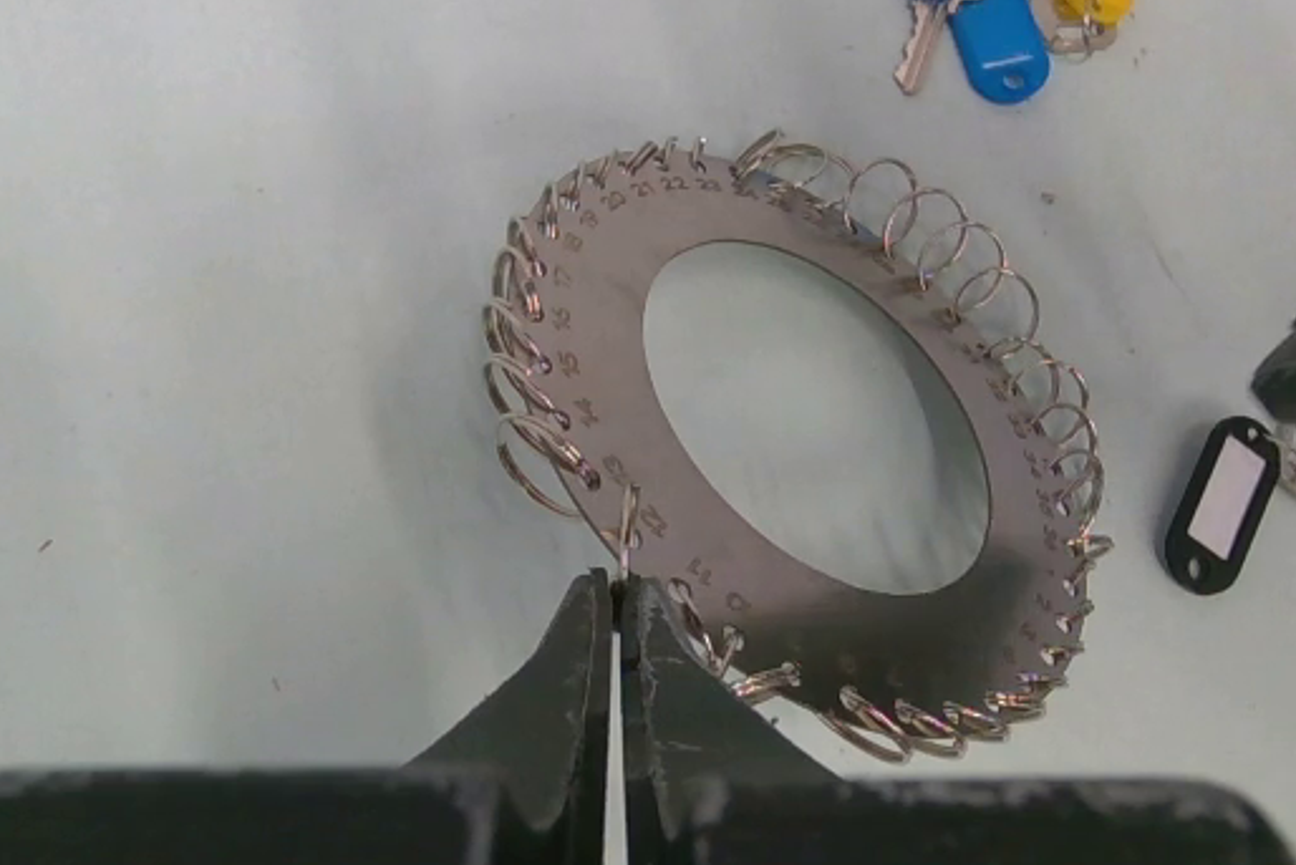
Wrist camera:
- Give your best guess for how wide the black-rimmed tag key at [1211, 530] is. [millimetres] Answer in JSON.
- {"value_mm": 20}
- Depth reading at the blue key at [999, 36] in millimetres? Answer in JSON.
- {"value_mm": 266}
